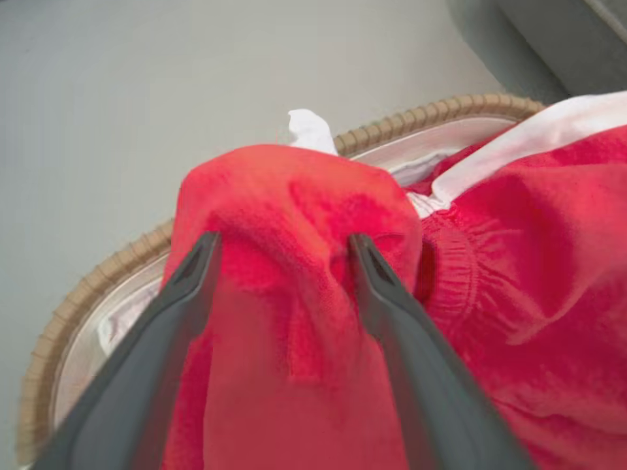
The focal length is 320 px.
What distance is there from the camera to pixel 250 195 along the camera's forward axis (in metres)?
0.099

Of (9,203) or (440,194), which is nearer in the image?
(440,194)

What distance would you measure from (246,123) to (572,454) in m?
0.325

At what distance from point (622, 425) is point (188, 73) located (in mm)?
403

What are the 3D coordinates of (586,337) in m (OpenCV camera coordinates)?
(0.109, 0.041, 0.137)

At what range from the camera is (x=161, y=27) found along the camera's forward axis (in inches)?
12.99

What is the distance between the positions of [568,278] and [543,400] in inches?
2.12

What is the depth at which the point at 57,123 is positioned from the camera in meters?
0.285

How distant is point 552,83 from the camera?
1.293ft

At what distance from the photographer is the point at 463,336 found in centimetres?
15.3

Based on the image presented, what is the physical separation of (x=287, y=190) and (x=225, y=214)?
0.021m

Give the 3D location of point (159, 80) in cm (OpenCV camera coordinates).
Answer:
(-16.1, -16.3, 31.4)

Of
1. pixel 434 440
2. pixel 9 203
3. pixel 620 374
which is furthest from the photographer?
pixel 9 203

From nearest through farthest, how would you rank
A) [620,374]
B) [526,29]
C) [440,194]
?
[620,374] < [440,194] < [526,29]

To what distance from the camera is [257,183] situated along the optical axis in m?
0.101

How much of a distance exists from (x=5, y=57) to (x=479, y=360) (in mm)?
494

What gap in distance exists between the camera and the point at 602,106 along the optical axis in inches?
6.53

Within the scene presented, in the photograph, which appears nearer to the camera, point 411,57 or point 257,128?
point 257,128

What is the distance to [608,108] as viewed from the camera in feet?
0.543

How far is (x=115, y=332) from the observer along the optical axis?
0.134 metres

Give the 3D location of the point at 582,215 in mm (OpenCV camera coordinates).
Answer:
(111, -8, 142)

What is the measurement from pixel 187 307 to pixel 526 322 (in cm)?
13.5

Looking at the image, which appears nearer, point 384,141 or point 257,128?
point 384,141
